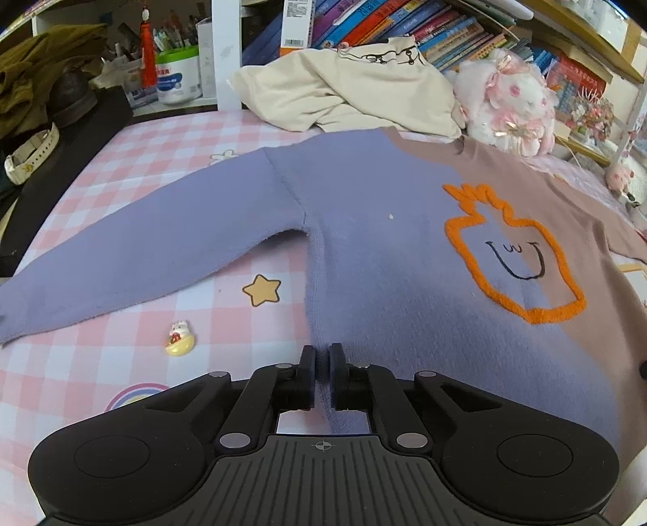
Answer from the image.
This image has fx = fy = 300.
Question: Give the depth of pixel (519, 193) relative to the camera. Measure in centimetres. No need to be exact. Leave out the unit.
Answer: 30

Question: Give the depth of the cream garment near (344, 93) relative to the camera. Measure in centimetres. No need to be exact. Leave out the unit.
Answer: 36

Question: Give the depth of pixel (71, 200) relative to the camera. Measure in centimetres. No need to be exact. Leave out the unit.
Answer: 25

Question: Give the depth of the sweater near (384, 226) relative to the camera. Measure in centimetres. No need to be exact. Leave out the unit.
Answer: 22

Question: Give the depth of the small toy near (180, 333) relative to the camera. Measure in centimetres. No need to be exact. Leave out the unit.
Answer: 17

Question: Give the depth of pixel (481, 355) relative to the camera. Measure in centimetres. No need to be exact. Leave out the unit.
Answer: 16

